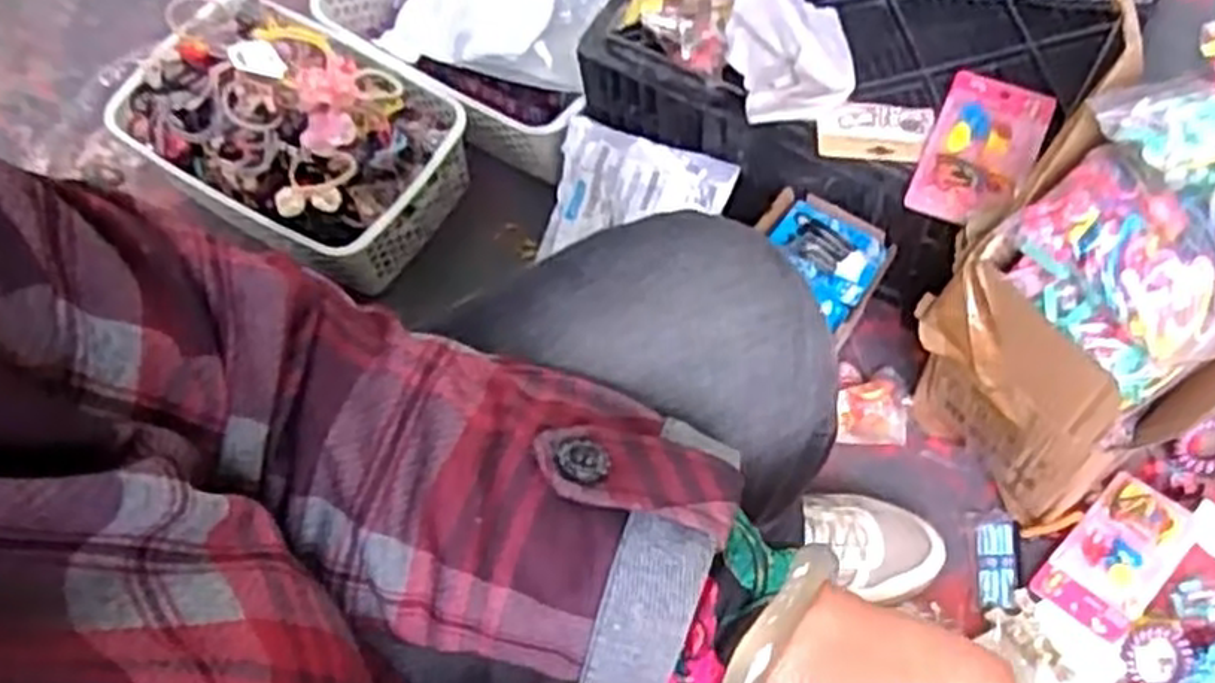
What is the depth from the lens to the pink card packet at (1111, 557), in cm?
81.1
